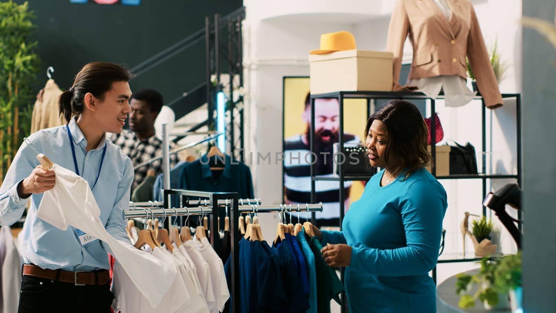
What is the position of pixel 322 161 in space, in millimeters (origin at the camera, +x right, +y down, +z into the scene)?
(515, 54, 6340)

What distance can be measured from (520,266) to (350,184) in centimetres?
504

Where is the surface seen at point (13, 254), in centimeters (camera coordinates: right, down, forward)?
(-167, 62, 348)

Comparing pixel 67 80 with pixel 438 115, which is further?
pixel 67 80

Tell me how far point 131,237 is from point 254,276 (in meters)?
0.79

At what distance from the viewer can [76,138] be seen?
2154mm

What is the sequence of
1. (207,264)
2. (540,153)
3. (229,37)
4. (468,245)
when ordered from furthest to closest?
(229,37), (468,245), (207,264), (540,153)

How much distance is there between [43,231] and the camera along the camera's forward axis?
2.06 meters

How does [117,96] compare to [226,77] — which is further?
[226,77]

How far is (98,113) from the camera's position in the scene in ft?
7.12

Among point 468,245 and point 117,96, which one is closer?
point 117,96

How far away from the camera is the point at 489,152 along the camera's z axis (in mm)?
4262

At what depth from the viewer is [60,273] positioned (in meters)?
2.07

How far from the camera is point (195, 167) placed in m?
4.26

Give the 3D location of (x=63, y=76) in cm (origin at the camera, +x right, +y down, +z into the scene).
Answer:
(-349, -130, 895)

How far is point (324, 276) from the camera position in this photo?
2465mm

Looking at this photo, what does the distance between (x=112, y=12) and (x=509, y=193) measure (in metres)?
8.90

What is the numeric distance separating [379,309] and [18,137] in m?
6.99

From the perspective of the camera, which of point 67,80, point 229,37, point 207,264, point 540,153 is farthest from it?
point 67,80

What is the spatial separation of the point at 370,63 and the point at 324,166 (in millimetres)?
2560

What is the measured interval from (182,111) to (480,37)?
507cm

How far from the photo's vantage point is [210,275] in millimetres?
2338

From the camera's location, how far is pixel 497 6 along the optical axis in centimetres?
434
